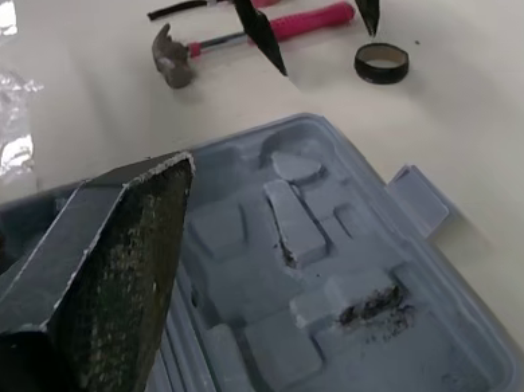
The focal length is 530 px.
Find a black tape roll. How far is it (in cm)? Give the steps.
Location: (380, 62)
Edge pixels: (355, 63), (409, 63)
Size in the image = 409 - 355 = 54 px
Actual size ≈ 3.9 cm
Depth = focal length * actual size / size in the image = 530 * 3.9 / 54 = 38.3 cm
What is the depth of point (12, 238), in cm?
27.6
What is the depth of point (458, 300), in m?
0.235
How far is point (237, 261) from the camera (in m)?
0.262
